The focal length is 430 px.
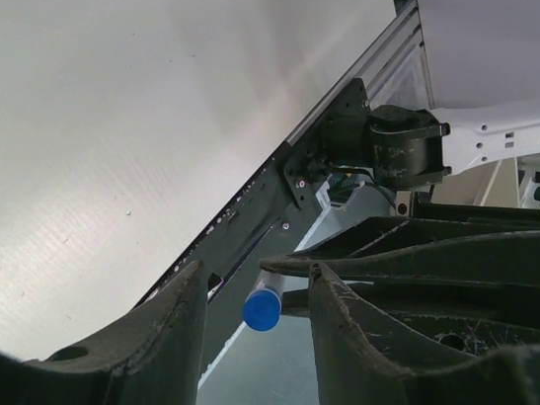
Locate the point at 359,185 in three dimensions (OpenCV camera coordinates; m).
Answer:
(0.130, -0.025, 0.621)

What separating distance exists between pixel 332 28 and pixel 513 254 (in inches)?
17.56

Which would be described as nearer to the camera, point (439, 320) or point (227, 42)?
point (439, 320)

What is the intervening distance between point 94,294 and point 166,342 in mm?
301

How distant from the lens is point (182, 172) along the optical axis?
39.9cm

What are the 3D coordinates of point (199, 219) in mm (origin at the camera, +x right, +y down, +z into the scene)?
(-70, 17, 423)

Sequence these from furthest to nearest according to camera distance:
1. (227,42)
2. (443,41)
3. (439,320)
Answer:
1. (443,41)
2. (227,42)
3. (439,320)

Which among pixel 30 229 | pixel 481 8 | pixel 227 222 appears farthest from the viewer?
pixel 481 8

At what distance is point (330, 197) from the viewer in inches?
23.05

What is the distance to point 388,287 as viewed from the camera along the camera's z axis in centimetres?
19.7

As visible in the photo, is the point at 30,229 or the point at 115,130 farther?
the point at 115,130

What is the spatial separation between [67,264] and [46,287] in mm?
23

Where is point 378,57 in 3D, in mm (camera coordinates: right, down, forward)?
(158, -211, 629)

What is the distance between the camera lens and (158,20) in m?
0.359

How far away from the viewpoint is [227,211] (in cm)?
44.7

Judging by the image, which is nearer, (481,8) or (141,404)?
(141,404)

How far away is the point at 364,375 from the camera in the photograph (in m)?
0.063

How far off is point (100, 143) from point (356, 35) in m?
0.400

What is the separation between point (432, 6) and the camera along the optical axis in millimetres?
678

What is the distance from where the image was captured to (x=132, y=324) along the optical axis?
8.7 cm

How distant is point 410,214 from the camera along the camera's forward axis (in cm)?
23.1

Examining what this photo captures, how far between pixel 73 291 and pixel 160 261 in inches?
3.24

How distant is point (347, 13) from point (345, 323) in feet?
1.818
